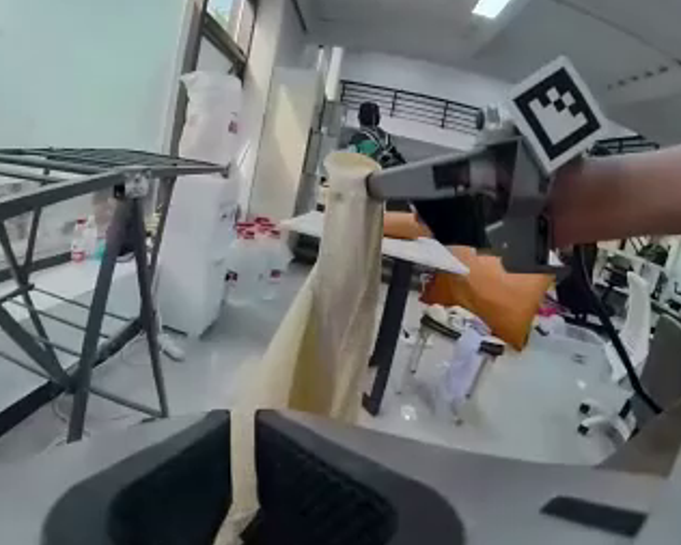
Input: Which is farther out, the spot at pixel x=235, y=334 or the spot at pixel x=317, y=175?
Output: the spot at pixel x=317, y=175
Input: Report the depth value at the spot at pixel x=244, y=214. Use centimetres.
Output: 277 centimetres
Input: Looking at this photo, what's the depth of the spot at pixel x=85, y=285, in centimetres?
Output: 99 centimetres
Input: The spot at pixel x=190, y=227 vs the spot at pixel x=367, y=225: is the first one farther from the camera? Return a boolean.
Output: true
